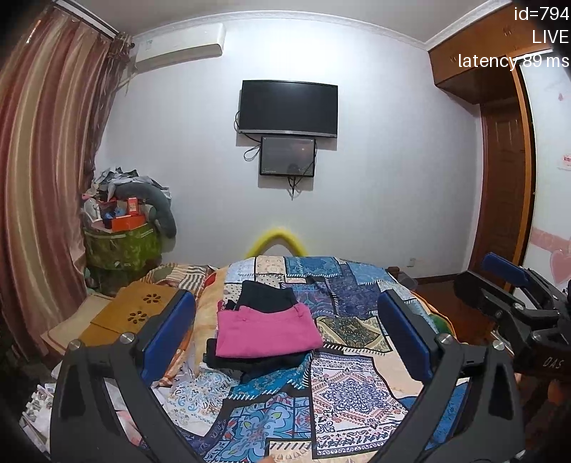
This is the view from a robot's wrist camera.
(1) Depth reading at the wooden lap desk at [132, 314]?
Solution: The depth is 2.0 feet.
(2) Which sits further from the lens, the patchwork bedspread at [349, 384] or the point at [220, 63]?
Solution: My answer is the point at [220, 63].
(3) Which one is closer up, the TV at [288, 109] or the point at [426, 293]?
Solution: The TV at [288, 109] sits closer.
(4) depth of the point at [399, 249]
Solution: The point at [399, 249] sits about 5.9 feet away.
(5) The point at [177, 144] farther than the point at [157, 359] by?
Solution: Roughly 4.7 feet farther from the camera.
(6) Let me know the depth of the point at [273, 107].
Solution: The point at [273, 107] sits about 4.6 feet away.
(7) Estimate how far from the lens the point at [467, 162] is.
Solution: It's roughly 5.3 feet from the lens.
